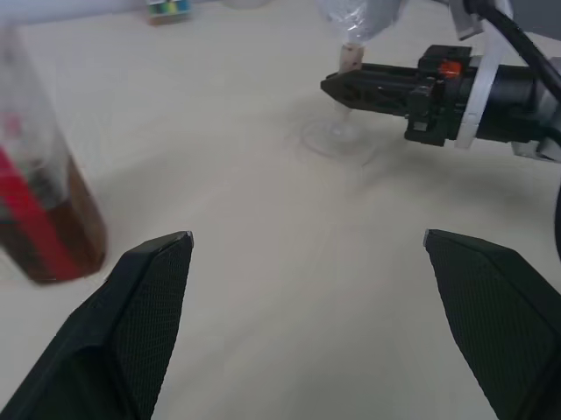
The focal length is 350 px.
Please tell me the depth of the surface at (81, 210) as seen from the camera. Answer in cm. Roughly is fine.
20 cm.
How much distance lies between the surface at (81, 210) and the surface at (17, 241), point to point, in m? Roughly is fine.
0.04 m.
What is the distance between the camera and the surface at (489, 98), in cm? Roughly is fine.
21 cm.
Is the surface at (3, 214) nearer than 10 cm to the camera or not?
No.
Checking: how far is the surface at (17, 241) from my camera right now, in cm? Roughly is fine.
17 cm.
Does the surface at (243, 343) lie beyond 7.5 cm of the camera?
Yes.
